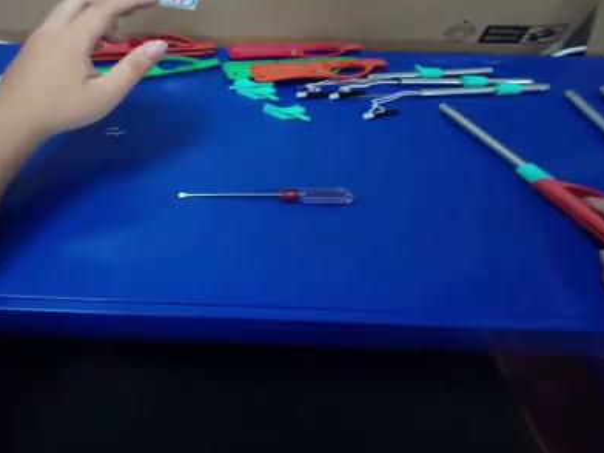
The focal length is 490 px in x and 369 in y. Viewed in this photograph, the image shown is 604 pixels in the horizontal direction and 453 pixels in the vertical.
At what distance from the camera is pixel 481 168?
1.421 feet

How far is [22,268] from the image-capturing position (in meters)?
0.327

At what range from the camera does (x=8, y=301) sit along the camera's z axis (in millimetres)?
323

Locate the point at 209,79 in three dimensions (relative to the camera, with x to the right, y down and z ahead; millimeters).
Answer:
(-89, -190, 462)

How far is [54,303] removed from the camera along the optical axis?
33.3 cm

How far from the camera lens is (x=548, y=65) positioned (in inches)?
22.80

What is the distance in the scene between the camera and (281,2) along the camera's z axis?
48.0 cm

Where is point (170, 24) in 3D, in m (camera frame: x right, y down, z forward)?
(-0.143, -0.298, 0.495)

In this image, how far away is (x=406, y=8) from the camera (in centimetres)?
50.5

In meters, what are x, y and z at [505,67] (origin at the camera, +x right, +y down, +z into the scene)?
(0.217, -0.229, 0.560)

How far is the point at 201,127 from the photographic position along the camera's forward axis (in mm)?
413

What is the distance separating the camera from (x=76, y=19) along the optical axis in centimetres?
26.7
